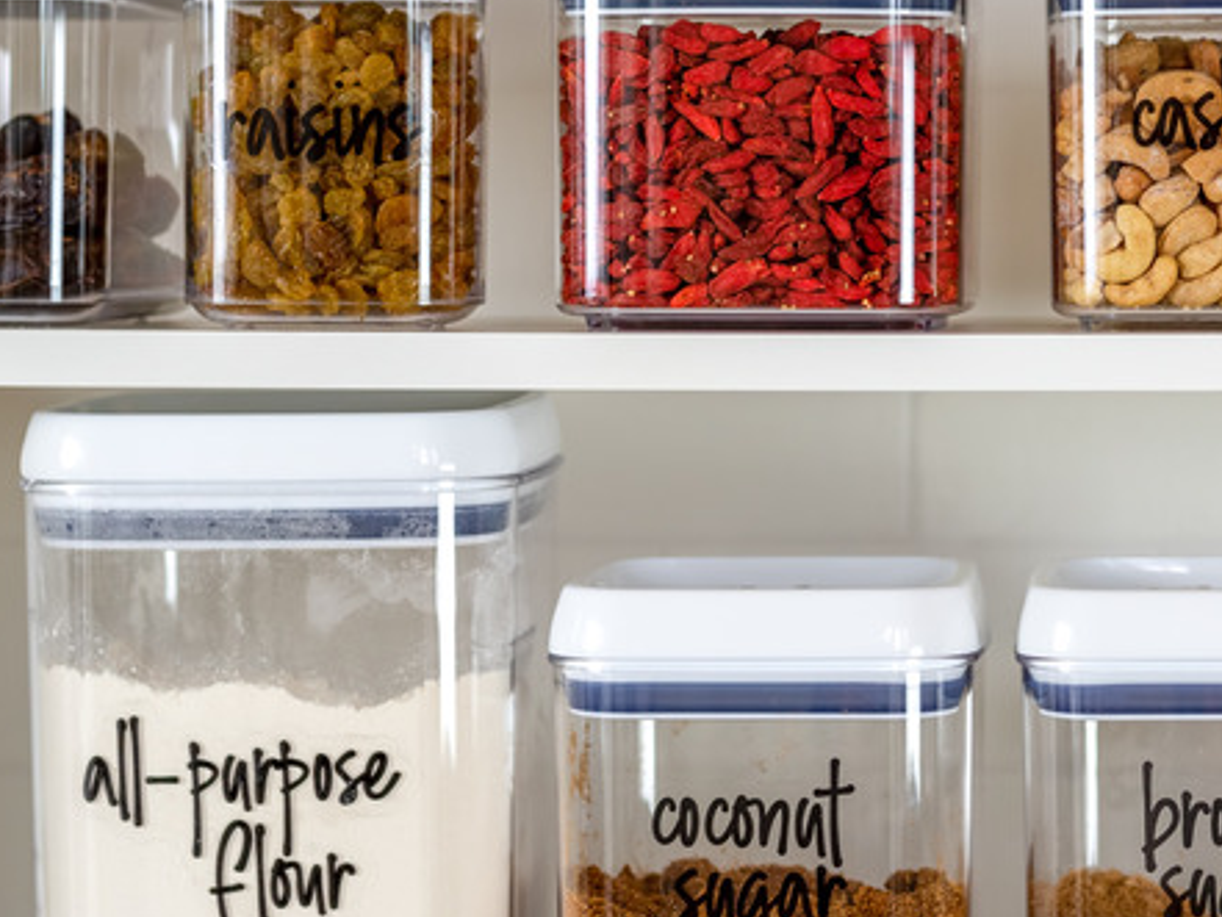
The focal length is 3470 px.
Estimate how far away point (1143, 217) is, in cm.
101.4
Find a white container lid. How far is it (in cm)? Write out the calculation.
Position in the image: (289, 439)
Endpoints: (23, 444), (555, 433)
Apparent span = √((555 - 23)² + (444 - 433)²) = 532 px
True span ≈ 15.5 cm
Distance = focal length × true span / apparent span = 3470 × 15.5 / 532 = 101.1 cm
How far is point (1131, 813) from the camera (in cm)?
102.1
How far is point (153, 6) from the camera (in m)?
1.060
